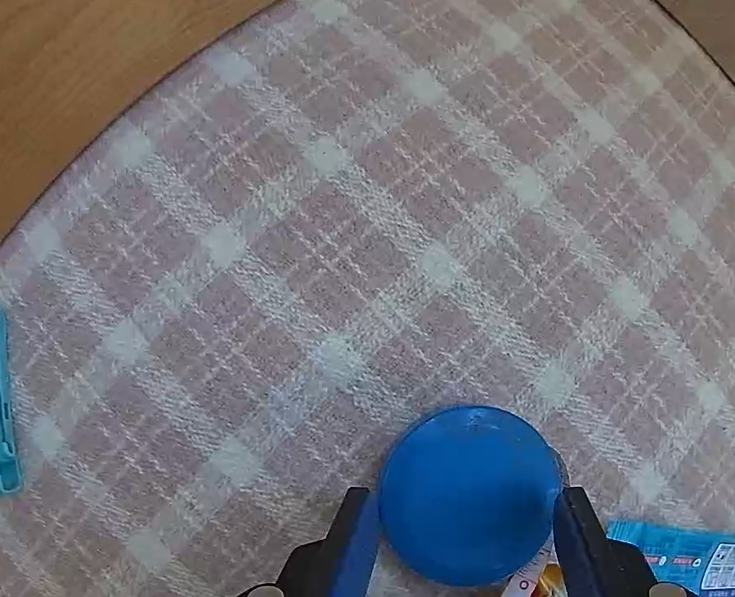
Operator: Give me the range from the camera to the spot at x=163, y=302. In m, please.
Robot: 0.213 meters
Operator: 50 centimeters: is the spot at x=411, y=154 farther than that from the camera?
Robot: No
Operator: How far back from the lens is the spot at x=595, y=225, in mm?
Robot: 239 millimeters
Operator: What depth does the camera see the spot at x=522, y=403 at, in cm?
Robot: 21.9 centimeters
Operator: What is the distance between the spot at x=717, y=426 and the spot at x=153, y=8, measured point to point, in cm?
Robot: 36.6 centimeters
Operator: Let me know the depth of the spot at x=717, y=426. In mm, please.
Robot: 227 millimeters
